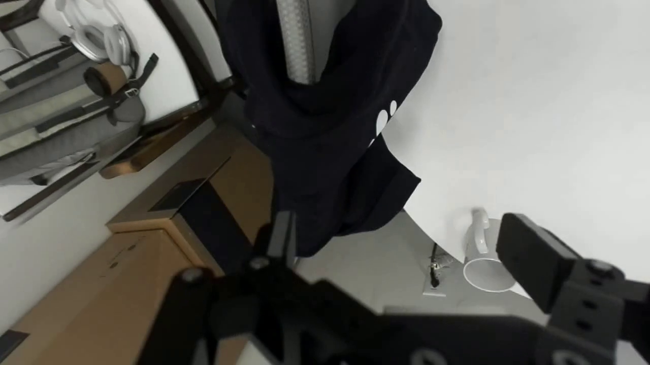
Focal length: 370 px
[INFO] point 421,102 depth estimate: 591mm
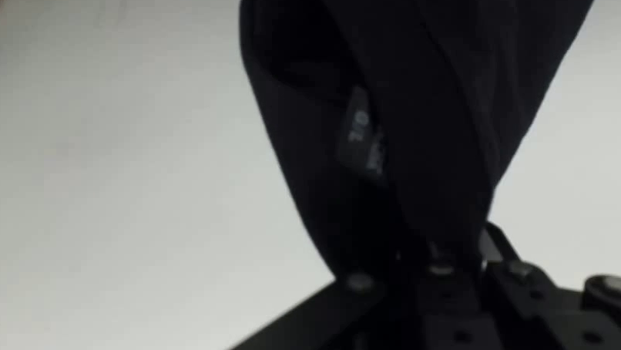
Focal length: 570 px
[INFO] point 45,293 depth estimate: 987mm
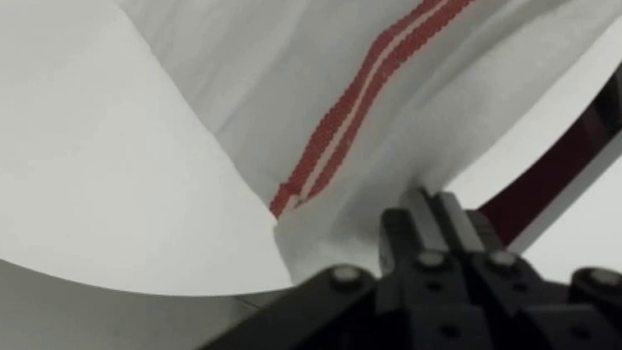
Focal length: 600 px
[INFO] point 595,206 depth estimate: 613mm
